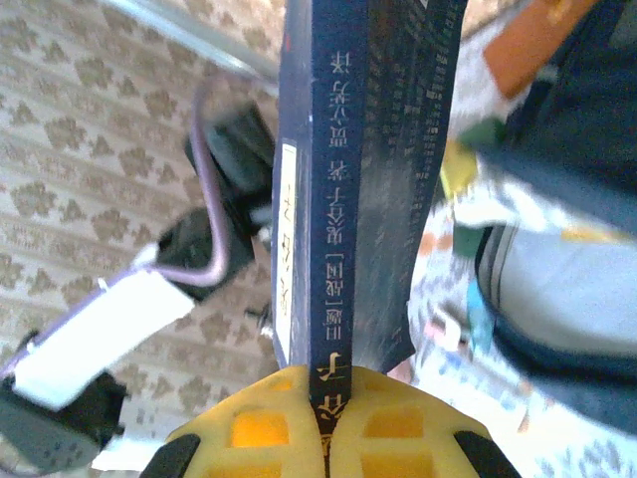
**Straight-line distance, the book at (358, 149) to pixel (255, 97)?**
roughly 95.9 centimetres

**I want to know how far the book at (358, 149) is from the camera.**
That's 6.4 centimetres.

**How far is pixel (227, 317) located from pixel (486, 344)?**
It's about 58.1 centimetres.

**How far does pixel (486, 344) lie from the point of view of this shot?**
About 44.3 centimetres.

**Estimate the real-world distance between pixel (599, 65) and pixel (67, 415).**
Roughly 63.3 centimetres in a straight line.

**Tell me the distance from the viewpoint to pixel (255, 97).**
Close to 94.7 centimetres.

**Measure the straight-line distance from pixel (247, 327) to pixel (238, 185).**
roughly 61.7 centimetres

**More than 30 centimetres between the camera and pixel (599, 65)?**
Yes

